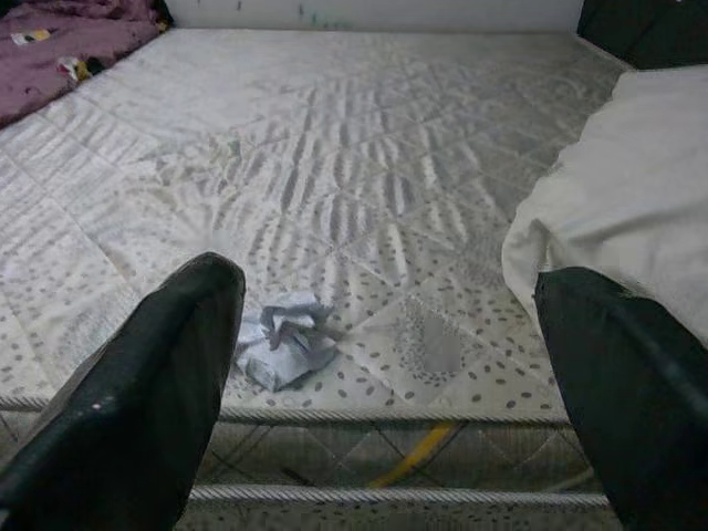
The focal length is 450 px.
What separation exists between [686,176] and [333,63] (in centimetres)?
89.4

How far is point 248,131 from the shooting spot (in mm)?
768

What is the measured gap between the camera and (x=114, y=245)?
0.515 meters

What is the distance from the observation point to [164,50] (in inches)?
46.00

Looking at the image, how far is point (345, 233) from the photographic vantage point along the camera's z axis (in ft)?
1.741

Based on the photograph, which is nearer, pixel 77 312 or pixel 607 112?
pixel 77 312

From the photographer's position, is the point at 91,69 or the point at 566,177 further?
the point at 91,69

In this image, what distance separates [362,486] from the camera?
0.355m

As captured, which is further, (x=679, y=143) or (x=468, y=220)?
(x=468, y=220)

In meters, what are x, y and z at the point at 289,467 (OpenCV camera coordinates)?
(-0.049, 0.158, 0.349)

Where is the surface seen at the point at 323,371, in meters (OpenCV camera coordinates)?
(-0.025, 0.090, 0.376)

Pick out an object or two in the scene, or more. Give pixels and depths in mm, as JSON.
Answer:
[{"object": "paper ball", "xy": [287, 339], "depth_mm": 365}]

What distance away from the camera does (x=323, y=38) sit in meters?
1.292

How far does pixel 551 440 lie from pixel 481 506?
7.8 centimetres

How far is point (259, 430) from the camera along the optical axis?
0.343 meters

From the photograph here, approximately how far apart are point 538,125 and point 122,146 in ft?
2.328

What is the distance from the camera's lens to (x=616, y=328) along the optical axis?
73 millimetres

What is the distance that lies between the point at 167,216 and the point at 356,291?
27.2 cm
